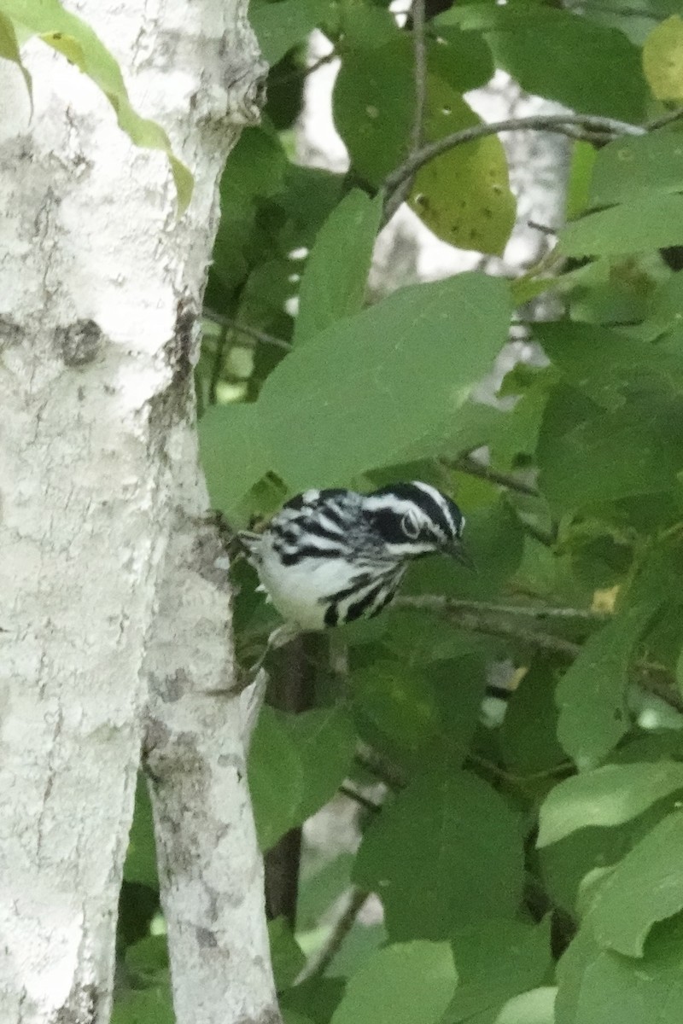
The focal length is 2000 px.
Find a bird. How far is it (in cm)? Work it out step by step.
Location: (349, 549)
Endpoints: (261, 580), (460, 511)
Apparent size = √((460 - 261)² + (580 - 511)²) = 211 px
Actual size ≈ 7.0 cm
Depth = focal length · actual size / apparent size = 2000 · 7.0 / 211 = 66.4 cm
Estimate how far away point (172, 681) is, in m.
0.444
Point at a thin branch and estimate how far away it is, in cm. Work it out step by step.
Location: (511, 124)
Endpoints: (388, 175), (645, 128)
Apparent size = √((645 - 388)² + (175 - 128)²) = 261 px
Actual size ≈ 7.3 cm
Depth = focal length · actual size / apparent size = 2000 · 7.3 / 261 = 55.9 cm
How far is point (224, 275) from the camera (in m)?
0.679
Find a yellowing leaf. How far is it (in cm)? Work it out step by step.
Location: (462, 180)
Endpoints: (437, 78), (484, 252)
Apparent size = √((484 - 437)² + (252 - 78)²) = 180 px
Actual size ≈ 5.5 cm
Depth = focal length · actual size / apparent size = 2000 · 5.5 / 180 = 61.1 cm
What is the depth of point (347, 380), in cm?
41.9
